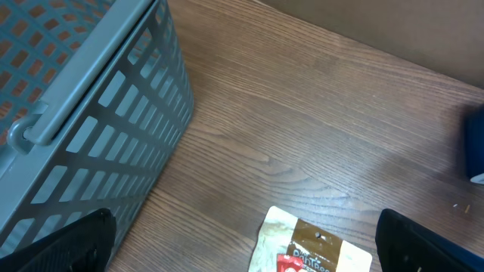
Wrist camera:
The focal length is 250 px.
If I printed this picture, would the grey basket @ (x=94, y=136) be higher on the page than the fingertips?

yes

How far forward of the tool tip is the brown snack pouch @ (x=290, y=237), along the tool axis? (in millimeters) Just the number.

177

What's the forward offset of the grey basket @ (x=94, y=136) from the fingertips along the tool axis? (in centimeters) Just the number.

9.5

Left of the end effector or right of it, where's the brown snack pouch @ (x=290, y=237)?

right

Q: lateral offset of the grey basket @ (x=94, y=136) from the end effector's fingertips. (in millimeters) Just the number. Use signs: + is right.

-111

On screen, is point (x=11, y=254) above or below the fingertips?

below

